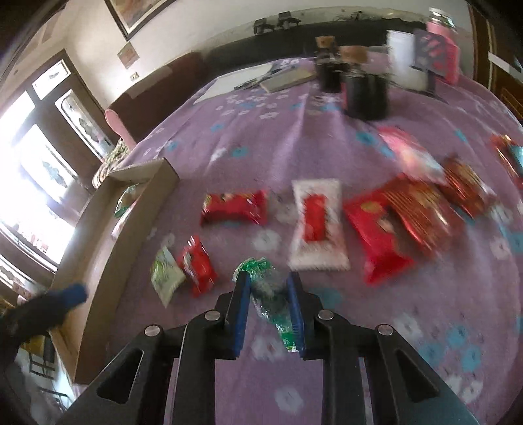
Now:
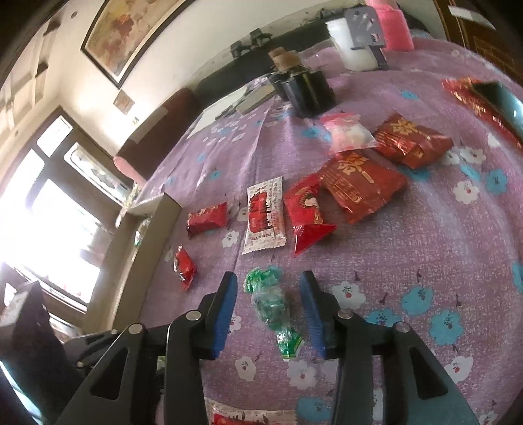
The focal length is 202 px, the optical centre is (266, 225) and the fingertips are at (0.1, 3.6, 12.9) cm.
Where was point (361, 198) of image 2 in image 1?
[436, 236]
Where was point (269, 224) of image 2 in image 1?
[328, 237]
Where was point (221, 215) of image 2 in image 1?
[257, 208]
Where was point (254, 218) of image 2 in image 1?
[309, 224]
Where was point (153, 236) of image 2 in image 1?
[143, 210]
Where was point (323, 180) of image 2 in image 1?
[392, 203]
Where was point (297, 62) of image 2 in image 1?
[365, 60]
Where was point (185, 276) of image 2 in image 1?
[201, 279]
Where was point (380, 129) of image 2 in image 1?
[445, 165]
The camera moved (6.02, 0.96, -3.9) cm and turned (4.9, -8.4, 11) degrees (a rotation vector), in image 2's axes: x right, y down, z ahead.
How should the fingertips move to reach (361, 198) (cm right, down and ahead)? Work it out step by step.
In image 1: (436, 236)
Lens distortion: too large to triangulate
Estimated depth ~ 11.9 cm
Right of the camera ~ 6.1 cm
Down from the camera ~ -1.7 cm
Offset = (right, down, depth) - fingertips = (6.1, -1.7, 11.9) - (0.1, 3.6, 12.9) = (6.0, -5.3, -1.0) cm
Between the fingers? no
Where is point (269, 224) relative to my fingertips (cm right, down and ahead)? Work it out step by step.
In image 1: (328, 237)
Lens distortion: small
Corrected for the turn = (328, 237) rotated by (-4.9, 8.4, -11) degrees = (366, 240)
Parallax in x = 366 - 269 = 97 px
Pixels from centre = 366 - 266 = 100 px
Depth = (focal length * move right - pixels from centre * move ahead) / parallax = (202 * 6.02 - 100 * (-3.9)) / 97 = (1216.04 - (-390)) / 97 = 1606.04 / 97 = 16.6 cm
Right of the camera = (x - centre x) * depth / focal length = (269 - 266) * 16.6 / 202 = 0.2 cm
Down from the camera = (y - centre y) * depth / focal length = (224 - 225) * 16.6 / 202 = -0.1 cm
Offset = (right, down, depth) - fingertips = (0.2, -0.1, 16.6) - (0.1, 3.6, 12.9) = (0.1, -3.7, 3.7) cm
Between the fingers? no
